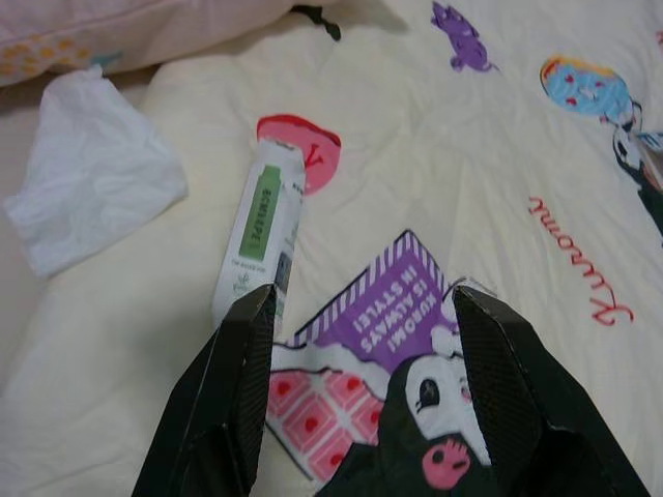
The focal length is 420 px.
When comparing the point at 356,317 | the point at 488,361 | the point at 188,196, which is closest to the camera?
the point at 488,361

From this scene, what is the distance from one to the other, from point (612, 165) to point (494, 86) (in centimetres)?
17.0

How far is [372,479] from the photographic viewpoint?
27.7 centimetres

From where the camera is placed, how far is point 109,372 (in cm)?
23.3

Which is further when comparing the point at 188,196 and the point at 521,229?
the point at 521,229

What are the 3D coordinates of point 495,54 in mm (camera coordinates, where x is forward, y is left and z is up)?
(503, -191, 234)

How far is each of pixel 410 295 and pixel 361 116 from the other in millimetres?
164

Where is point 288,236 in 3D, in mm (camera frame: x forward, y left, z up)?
(275, 35, 5)

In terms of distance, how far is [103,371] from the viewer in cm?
23.2

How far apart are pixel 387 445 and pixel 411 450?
20 mm

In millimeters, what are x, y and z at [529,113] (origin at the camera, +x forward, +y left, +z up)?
(480, -222, 154)

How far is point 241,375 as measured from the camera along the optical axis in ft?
0.25

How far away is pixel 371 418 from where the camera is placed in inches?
10.93

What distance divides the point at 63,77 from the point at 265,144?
14.2 centimetres

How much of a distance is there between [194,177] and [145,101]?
7.4cm

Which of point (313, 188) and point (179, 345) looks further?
point (313, 188)

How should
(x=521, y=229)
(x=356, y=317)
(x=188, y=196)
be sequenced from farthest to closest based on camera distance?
(x=521, y=229) → (x=356, y=317) → (x=188, y=196)

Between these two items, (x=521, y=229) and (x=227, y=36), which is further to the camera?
(x=521, y=229)

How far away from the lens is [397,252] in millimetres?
329

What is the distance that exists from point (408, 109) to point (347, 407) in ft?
0.90

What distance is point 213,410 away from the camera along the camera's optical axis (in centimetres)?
6.8

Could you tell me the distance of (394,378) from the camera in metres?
0.29

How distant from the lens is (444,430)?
296 millimetres
